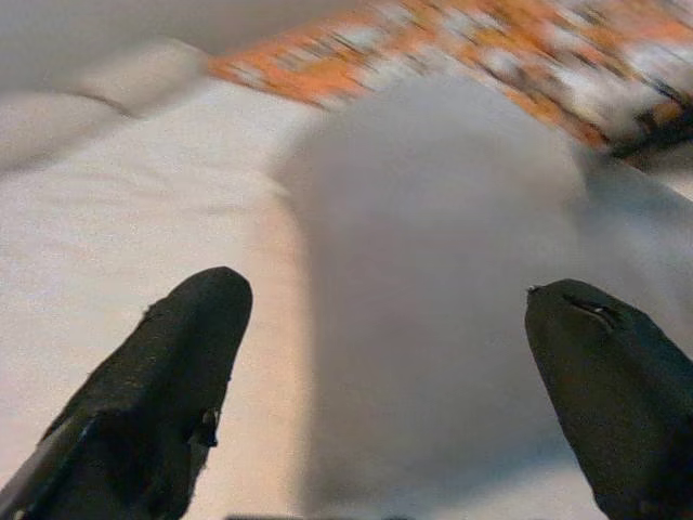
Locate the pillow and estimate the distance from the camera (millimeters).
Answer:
(433, 271), 264 millimeters

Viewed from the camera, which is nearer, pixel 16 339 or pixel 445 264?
pixel 445 264

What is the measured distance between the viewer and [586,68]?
0.591m

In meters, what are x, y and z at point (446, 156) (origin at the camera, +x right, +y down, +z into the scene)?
(0.071, -0.080, 0.331)

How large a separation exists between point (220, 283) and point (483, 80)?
2.206ft

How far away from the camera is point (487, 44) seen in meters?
0.779

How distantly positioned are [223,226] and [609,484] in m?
0.523

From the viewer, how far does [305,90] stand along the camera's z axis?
0.822 meters

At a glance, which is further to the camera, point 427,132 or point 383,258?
point 427,132

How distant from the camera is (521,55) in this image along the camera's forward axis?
69.9cm

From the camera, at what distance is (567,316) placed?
0.281 ft

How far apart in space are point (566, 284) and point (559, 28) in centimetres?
81.0

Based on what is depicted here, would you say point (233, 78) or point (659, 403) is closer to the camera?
point (659, 403)

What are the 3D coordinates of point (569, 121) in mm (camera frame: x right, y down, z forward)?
(263, -172, 535)

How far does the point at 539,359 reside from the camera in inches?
3.87

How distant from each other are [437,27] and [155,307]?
98.6cm

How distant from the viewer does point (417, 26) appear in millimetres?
942

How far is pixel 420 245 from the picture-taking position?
0.905ft
